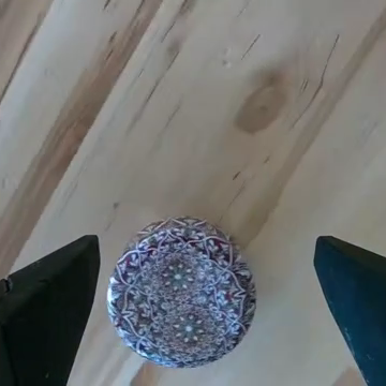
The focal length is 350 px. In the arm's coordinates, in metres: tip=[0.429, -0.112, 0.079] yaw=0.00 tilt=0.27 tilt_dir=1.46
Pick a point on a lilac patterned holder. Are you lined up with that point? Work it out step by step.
Lilac patterned holder: at (181, 292)
Spot straight below the gripper: (197, 239)
Gap right in the image ≈ -0.007 m
Gap up in the image ≈ -0.023 m
Image right, in the arm's axes = (cos(yaw), sin(yaw)) = (cos(0.00), sin(0.00)) = (1.000, 0.000)
Image up, in the arm's axes = (-sin(yaw), cos(yaw)) = (0.000, 1.000)
Move = gap right × image right + gap up × image up = -0.007 × (1.000, 0.000) + (-0.023) × (0.000, 1.000) = (-0.007, -0.023) m
New position = tip + move = (0.429, -0.112) + (-0.007, -0.023) = (0.422, -0.135) m
Distance to move = √((-0.007)² + (-0.023)²) = 0.024 m
Lined up (within 0.02 m)? 0.024 ≥ 0.02, so no
